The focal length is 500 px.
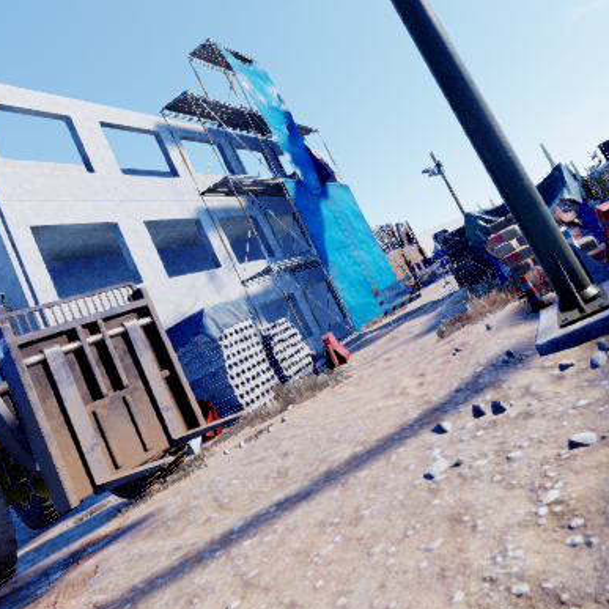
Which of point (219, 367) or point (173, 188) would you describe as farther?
point (173, 188)

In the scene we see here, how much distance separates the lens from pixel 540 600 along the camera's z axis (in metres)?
1.87

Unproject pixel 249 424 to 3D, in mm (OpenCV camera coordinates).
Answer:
(-1032, 2286, 10680)

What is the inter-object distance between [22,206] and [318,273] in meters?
14.6

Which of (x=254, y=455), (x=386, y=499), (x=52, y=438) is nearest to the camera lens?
(x=386, y=499)

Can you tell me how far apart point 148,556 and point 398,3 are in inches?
239

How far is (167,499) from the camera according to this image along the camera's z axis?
770cm

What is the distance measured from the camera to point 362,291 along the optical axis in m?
25.3

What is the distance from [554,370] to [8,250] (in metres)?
13.8

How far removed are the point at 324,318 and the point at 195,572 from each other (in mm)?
29160

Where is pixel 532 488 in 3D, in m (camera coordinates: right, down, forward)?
(1.13, 0.89, 2.54)

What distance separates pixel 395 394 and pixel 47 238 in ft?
46.7

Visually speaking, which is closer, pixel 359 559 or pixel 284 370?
pixel 359 559

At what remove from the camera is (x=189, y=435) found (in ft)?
22.1

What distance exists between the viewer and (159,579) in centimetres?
443

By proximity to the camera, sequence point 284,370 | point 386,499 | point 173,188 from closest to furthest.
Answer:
1. point 386,499
2. point 284,370
3. point 173,188

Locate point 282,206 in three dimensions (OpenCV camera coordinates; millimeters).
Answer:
(-1100, -5173, 26115)

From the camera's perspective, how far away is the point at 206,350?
38.7 ft

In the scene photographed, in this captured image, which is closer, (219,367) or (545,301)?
(545,301)

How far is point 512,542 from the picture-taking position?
225cm

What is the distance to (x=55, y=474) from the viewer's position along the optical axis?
19.9 feet

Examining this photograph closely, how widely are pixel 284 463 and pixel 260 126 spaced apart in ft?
76.1

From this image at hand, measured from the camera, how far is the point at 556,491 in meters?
2.39
